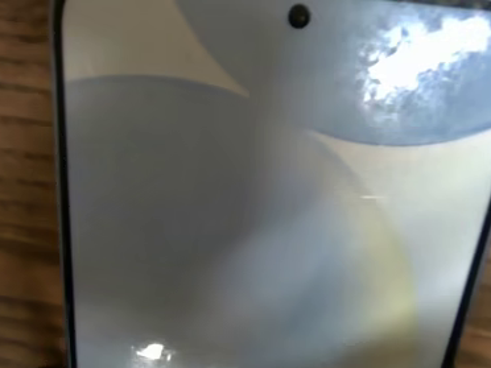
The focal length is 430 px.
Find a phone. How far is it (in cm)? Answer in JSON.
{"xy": [289, 132], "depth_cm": 6.6}
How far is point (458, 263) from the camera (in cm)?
7.4
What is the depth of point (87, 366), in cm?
8.2
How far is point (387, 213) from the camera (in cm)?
7.0
